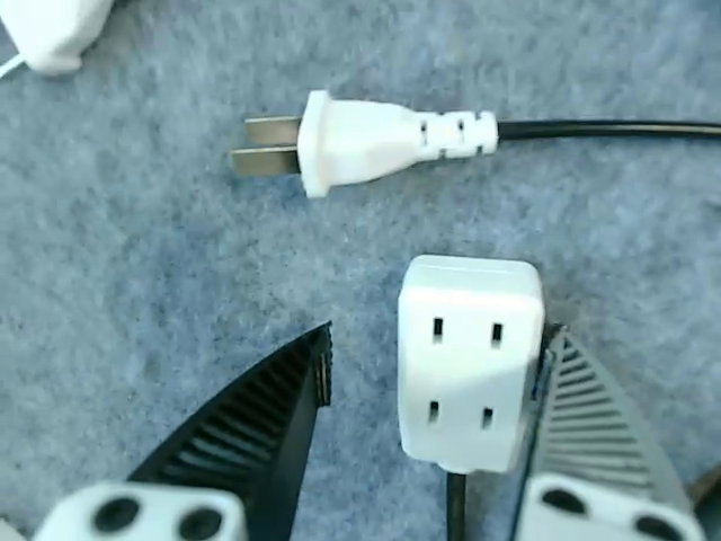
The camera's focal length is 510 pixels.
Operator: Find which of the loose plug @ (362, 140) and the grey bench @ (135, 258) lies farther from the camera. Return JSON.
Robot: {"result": "grey bench"}
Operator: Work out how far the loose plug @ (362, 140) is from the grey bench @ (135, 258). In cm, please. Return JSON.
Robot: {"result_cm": 8.9}
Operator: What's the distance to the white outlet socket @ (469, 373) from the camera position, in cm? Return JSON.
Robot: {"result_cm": 13.0}
